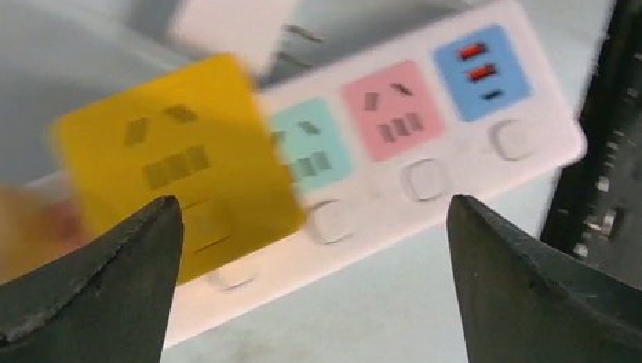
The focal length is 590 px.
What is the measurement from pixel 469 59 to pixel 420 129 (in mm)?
37

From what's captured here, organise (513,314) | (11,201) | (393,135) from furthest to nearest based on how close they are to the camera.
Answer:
(393,135), (11,201), (513,314)

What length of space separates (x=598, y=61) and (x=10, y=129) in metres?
0.276

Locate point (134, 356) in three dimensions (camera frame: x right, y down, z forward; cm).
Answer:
(-3.4, 3.2, 11.1)

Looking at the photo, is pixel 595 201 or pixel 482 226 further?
pixel 595 201

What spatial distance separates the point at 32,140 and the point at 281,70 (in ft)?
0.366

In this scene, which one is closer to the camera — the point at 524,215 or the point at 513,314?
the point at 513,314

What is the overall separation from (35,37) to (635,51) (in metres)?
0.284

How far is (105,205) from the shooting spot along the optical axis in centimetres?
16.9

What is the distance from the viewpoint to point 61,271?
0.316ft

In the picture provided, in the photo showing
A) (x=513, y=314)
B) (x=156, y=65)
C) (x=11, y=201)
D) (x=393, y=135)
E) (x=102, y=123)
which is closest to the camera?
(x=513, y=314)

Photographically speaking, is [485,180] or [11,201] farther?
[485,180]

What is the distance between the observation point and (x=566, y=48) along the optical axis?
28.5cm

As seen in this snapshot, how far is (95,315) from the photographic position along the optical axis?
91 millimetres

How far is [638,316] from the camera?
0.075 metres

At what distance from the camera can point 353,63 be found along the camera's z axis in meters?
0.242

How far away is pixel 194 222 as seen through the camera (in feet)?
0.559

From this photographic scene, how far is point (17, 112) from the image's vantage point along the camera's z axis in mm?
253

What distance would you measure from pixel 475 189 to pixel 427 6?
3.73 inches

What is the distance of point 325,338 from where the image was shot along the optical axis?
0.862 ft

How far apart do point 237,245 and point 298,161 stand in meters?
0.071

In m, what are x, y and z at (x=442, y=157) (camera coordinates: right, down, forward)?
(0.050, -0.010, 0.242)

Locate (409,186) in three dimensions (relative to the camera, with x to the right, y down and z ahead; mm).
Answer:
(36, 2, 240)
